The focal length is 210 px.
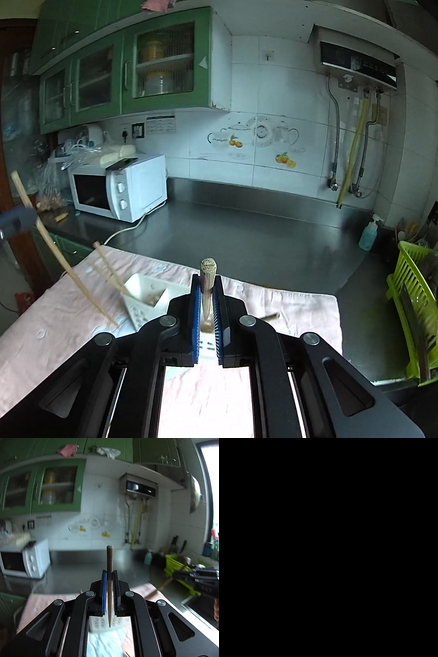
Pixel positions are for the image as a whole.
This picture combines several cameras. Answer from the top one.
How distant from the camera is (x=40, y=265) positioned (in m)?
1.01

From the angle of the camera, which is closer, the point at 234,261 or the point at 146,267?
the point at 146,267

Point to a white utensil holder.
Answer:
(143, 297)

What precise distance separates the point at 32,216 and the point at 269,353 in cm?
19.2

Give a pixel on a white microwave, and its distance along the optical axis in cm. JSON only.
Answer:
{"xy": [120, 189], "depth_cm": 77.1}

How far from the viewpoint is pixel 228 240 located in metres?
0.78

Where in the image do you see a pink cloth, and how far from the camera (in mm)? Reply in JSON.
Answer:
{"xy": [53, 320], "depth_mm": 349}

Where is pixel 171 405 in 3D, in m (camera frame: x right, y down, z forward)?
(-0.076, 0.326, 0.246)

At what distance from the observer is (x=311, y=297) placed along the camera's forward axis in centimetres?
50.4

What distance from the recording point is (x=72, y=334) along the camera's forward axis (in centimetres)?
33.3

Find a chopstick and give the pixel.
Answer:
(105, 260)

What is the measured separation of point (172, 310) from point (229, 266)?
57.1 cm

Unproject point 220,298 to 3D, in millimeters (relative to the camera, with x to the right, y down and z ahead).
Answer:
(1, 38, 96)

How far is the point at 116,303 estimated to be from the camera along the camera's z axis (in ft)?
1.47

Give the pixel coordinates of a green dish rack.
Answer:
(423, 310)

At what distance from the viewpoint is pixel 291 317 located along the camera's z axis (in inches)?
17.67

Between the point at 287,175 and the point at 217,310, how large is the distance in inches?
37.37

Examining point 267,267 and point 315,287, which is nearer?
point 315,287

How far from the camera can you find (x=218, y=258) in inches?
26.61

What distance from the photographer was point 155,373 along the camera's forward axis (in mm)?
50

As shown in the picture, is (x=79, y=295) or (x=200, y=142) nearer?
(x=79, y=295)

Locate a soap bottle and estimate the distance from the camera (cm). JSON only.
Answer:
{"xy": [369, 234], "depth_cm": 73.8}

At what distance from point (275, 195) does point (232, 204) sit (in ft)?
0.72
